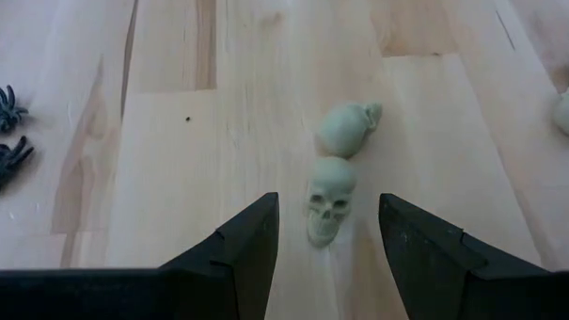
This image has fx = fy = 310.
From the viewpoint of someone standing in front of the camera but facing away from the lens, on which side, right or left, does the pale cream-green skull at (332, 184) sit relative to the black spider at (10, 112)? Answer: right
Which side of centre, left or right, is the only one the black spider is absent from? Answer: right
